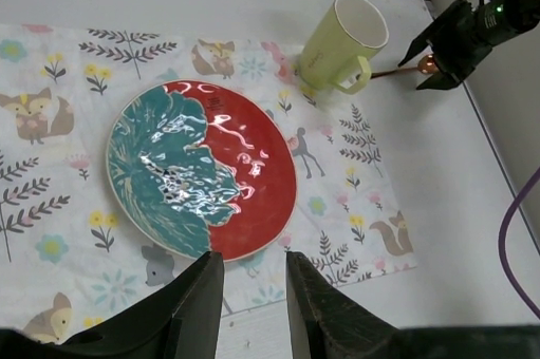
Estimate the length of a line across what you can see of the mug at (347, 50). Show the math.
True size ≈ 8.5 cm
Edges: (315, 29), (369, 65)
Apparent size = √((369 - 315)² + (65 - 29)²) = 65 px
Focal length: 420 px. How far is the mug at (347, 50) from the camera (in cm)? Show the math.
Depth = focal length · true size / apparent size = 420 · 8.5 / 65 = 54.9 cm
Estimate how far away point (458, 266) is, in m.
0.603
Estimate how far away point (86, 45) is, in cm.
45.7
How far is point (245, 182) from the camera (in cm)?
47.9
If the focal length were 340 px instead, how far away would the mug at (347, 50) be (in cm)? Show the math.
Depth = focal length · true size / apparent size = 340 · 8.5 / 65 = 44.5 cm
